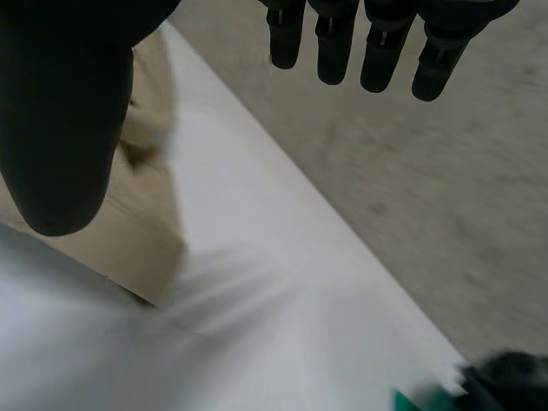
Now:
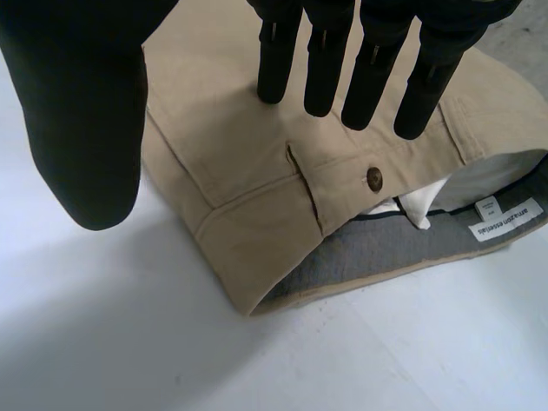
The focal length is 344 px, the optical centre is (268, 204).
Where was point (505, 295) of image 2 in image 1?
[333, 377]
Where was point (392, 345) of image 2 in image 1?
out of view
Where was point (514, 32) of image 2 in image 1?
[381, 147]
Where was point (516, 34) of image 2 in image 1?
[383, 149]
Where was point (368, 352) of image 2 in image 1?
out of view
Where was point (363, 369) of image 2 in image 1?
out of view
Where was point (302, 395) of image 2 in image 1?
out of view
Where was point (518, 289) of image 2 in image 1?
[349, 370]
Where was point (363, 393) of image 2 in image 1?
out of view
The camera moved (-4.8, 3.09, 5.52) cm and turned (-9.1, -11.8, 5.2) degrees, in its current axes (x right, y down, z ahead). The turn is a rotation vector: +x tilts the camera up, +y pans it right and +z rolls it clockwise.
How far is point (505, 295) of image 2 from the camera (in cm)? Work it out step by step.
Match in image 1: (333, 377)
Lens distortion: small
Corrected for the turn = (333, 377) rotated by (9.1, 11.8, -5.2) degrees = (417, 312)
Disparity in x = 417 - 505 = -88 px
Pixels from centre = 417 - 268 = 149 px
Depth = (focal length * move right - pixels from centre * move ahead) / disparity = (344 * (-4.8) - 149 * 5.52) / (-88) = (-1651.2 - 822.48) / (-88) = -2473.68 / (-88) = 28.1 cm
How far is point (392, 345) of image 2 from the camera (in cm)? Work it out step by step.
Match in image 1: out of view, so can't triangulate
Depth by eye: about 18.2 cm
